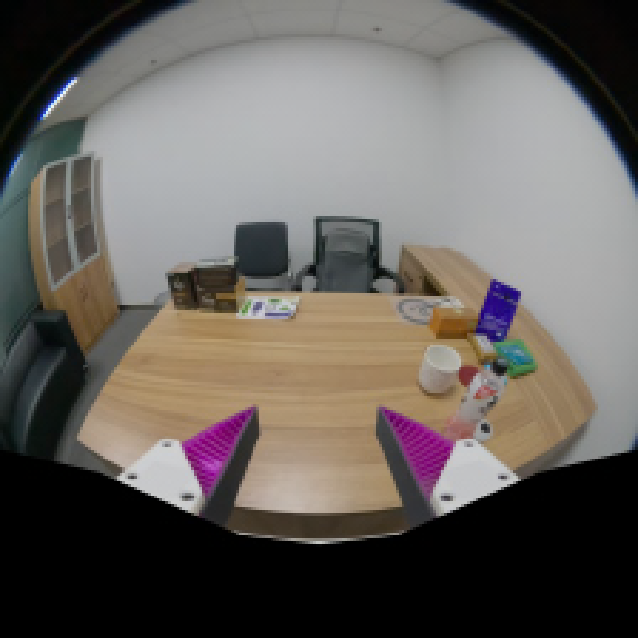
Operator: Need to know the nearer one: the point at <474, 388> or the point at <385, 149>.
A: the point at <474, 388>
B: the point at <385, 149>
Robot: A
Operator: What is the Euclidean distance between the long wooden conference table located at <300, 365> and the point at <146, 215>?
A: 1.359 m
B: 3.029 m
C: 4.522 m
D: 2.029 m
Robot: D
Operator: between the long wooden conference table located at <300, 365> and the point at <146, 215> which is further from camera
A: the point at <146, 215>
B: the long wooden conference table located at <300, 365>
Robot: A
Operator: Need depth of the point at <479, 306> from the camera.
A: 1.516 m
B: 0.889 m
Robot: B
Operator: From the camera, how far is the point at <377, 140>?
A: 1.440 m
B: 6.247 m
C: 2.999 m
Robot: A
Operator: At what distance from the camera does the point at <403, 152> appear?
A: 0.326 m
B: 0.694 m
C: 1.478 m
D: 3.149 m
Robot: C
